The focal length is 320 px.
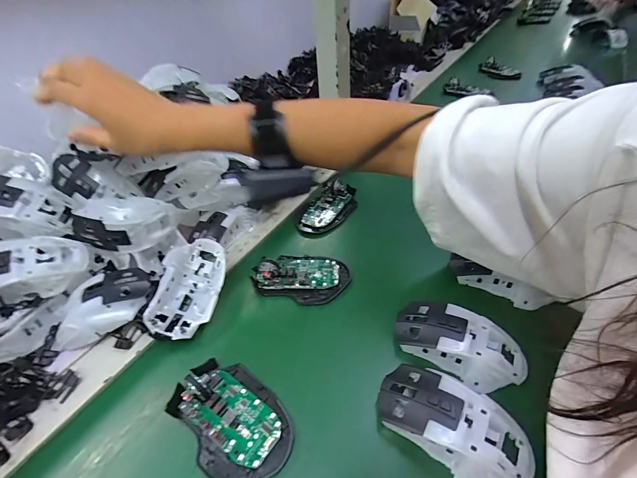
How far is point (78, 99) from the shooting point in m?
0.293

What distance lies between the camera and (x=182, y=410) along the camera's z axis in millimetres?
279

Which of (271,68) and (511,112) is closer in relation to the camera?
(511,112)

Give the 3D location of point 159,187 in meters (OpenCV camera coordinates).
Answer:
(-0.212, -0.068, 0.432)

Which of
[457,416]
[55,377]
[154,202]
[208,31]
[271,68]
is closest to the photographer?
[457,416]

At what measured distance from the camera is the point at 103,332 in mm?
339

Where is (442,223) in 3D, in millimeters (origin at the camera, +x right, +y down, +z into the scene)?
(123, -15, 320)

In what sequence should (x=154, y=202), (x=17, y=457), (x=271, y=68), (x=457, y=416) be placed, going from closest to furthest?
1. (x=457, y=416)
2. (x=17, y=457)
3. (x=154, y=202)
4. (x=271, y=68)

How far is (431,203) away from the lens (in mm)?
313

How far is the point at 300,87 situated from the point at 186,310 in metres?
0.620

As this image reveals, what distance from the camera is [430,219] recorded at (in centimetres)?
33.2

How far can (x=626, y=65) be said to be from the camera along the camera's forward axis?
0.911m

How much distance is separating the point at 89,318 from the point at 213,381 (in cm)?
14.9

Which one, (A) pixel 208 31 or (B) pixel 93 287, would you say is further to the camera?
(A) pixel 208 31

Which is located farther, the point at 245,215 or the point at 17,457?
the point at 245,215

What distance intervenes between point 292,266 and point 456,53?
113.3 cm

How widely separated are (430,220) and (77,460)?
0.377 metres

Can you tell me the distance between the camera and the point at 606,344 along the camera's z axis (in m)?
0.182

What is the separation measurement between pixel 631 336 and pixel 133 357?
398 mm

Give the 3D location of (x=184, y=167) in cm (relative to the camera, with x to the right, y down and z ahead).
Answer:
(-17.3, -9.2, 41.6)

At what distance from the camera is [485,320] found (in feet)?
0.994

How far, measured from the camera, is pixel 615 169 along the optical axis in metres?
0.185
